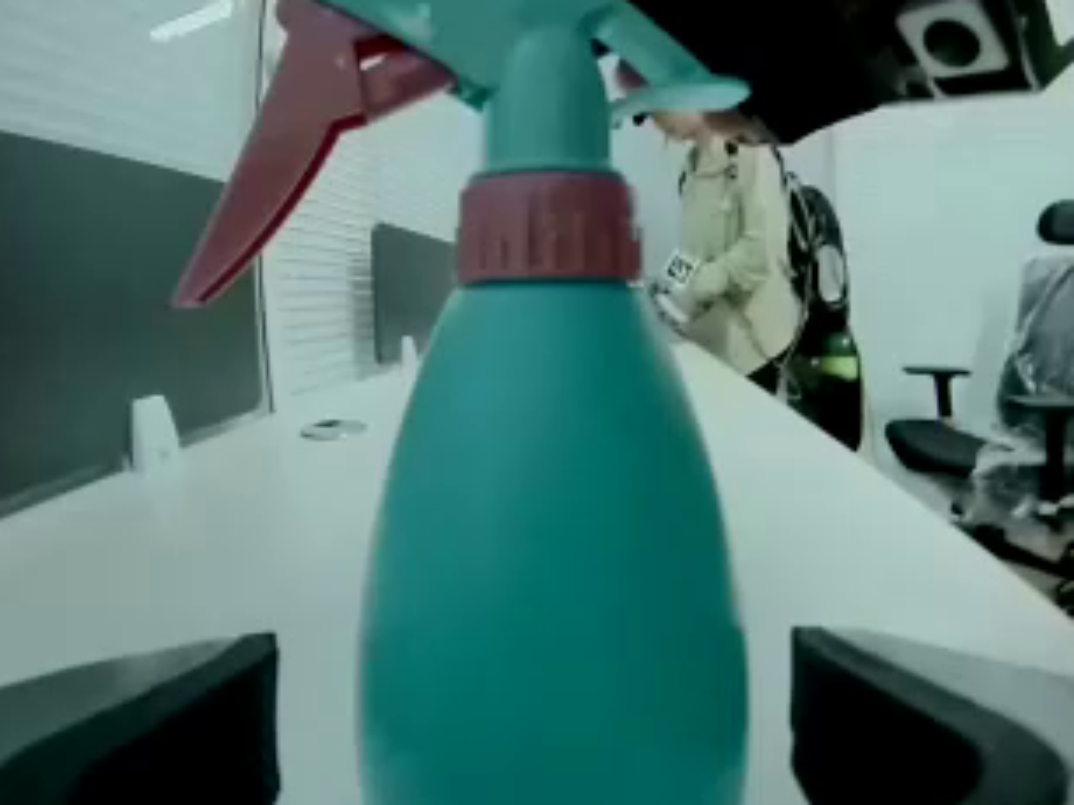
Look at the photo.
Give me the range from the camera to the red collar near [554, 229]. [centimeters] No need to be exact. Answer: 9 cm
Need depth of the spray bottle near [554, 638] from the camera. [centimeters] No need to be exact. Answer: 7 cm
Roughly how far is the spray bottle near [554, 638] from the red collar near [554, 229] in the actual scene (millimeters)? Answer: 66 mm
